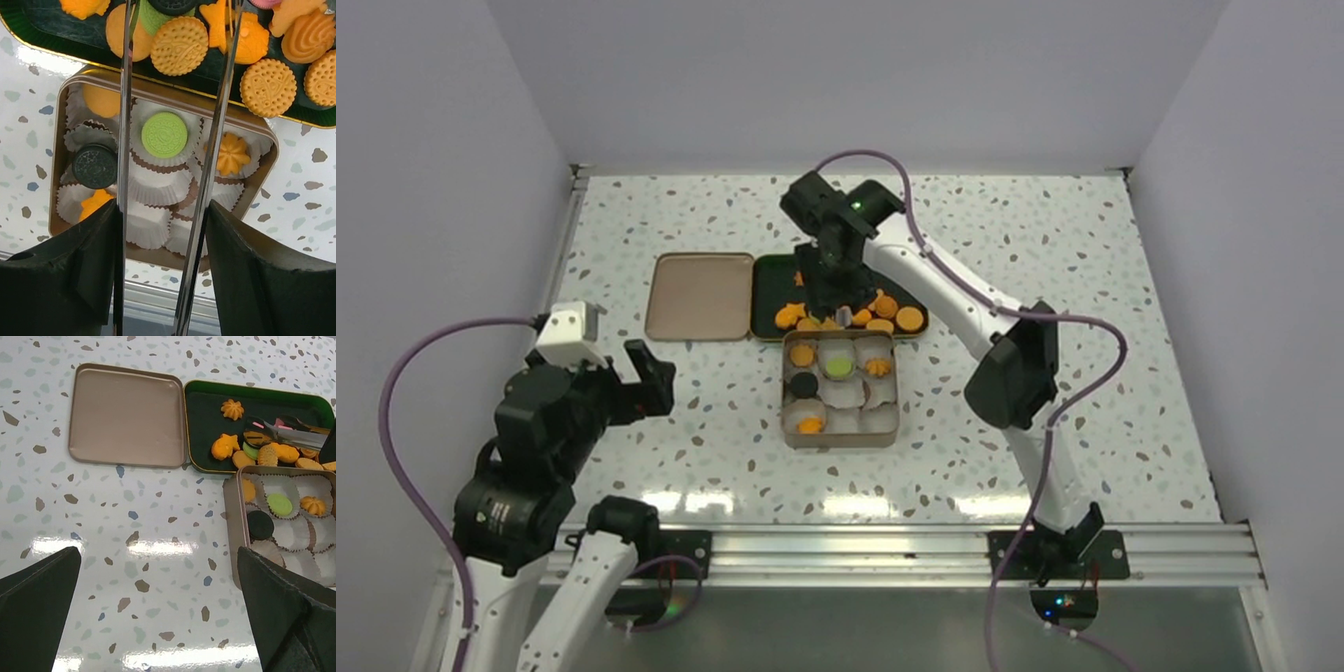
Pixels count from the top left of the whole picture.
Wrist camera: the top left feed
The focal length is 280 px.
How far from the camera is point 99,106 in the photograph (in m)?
0.250

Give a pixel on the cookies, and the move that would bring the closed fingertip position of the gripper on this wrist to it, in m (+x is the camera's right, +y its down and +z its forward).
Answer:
(178,45), offset (0.011, -0.114, 0.064)

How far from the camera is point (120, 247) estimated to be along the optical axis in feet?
0.419

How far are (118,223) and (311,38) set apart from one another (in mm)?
198

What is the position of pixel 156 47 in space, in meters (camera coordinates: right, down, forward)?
(-0.009, -0.091, 0.209)

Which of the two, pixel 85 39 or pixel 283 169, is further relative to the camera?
pixel 283 169

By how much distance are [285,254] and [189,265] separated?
0.064 meters

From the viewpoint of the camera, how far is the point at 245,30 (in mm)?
214

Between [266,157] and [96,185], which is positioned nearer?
[266,157]

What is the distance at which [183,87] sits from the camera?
23.4cm

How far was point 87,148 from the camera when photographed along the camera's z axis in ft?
0.831

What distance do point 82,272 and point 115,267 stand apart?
5.1cm

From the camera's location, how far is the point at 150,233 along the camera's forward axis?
0.332 m

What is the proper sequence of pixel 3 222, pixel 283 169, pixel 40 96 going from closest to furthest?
pixel 40 96
pixel 283 169
pixel 3 222

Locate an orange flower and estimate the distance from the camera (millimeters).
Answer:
(233,155), 266 millimeters

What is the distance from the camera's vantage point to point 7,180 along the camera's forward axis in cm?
32.2

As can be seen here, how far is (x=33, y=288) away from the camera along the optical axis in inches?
1.92

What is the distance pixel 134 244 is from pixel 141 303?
17.8 centimetres

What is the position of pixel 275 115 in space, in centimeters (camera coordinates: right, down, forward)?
(9.1, -4.4, 23.4)
